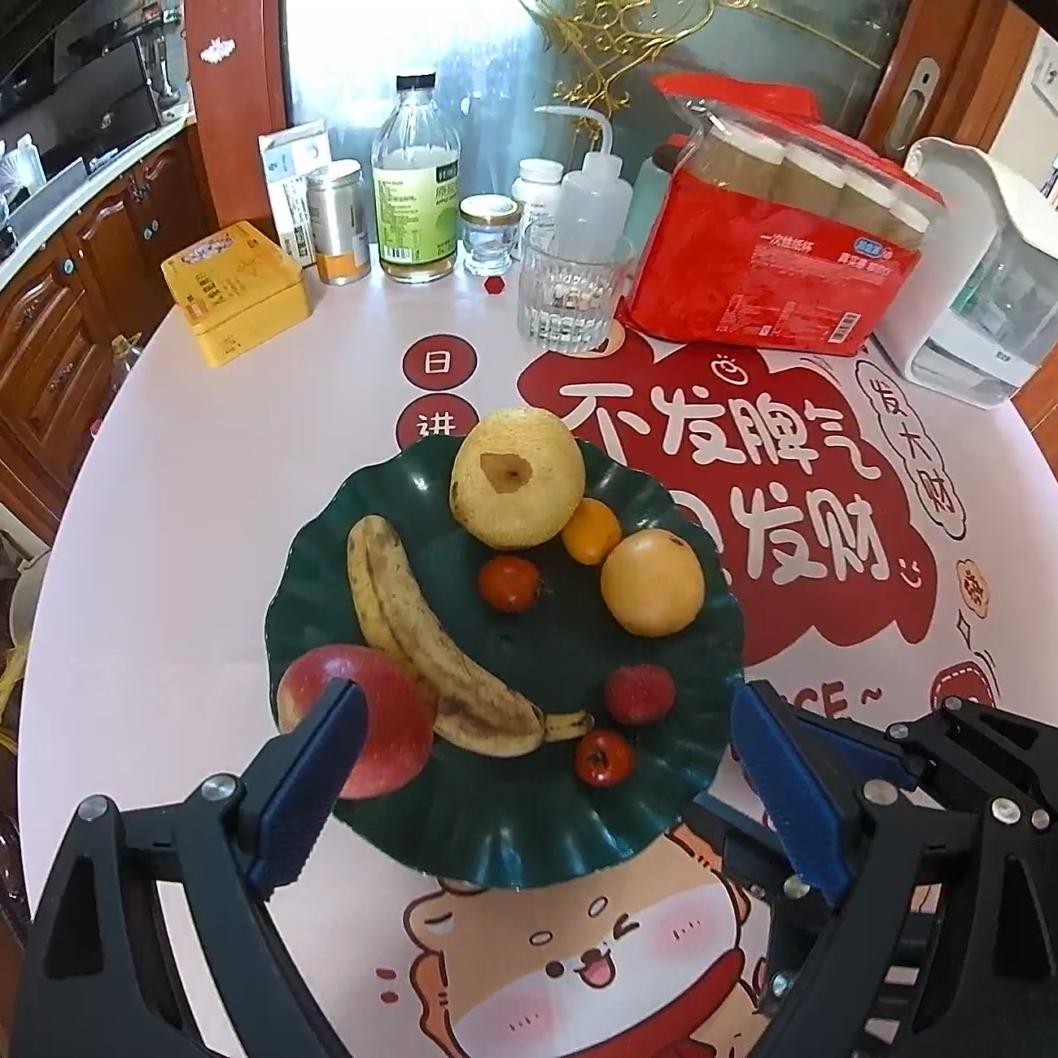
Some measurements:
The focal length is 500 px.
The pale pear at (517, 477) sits 0.236 m from the camera.
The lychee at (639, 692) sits 0.220 m from the camera.
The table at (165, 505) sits 0.267 m from the camera.
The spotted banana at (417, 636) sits 0.215 m from the camera.
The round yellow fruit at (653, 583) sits 0.229 m from the camera.
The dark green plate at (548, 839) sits 0.199 m from the camera.
